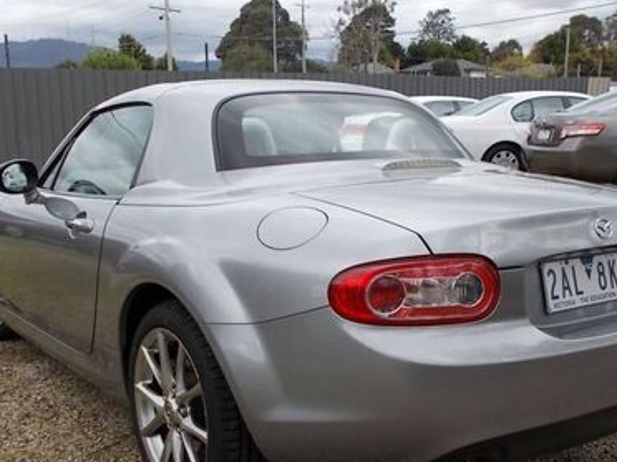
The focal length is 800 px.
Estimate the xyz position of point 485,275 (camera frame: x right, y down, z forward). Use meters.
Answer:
(0.45, 0.11, 2.02)

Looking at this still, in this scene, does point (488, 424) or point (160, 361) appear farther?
point (160, 361)

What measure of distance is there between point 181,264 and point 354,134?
3.37 feet

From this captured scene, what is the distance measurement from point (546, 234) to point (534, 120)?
8585mm

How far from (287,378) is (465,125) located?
30.0 ft

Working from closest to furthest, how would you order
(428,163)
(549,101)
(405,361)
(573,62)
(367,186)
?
(405,361) < (367,186) < (428,163) < (549,101) < (573,62)

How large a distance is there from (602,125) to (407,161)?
685 cm

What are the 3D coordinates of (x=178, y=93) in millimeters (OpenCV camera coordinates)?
(-491, -517, 3069)

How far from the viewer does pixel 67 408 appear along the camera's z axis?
3450mm

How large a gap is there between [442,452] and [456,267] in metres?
0.47

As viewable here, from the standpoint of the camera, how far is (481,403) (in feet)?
6.35

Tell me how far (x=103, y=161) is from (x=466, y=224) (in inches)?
70.7

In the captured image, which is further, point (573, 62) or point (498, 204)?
point (573, 62)

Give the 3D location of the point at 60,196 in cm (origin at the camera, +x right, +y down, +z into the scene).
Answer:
(-102, -14, 333)

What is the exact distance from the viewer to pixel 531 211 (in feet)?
7.16

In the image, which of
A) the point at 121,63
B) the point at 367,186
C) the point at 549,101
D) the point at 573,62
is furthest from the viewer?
the point at 573,62

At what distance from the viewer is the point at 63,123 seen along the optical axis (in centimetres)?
1477

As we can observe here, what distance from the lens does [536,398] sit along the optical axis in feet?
6.55

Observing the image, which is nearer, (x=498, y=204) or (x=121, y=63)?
(x=498, y=204)

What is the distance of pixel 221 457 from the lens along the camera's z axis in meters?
2.27

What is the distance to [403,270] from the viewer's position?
1975 mm

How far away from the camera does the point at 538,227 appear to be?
2.13 metres

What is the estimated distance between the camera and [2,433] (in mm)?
3199
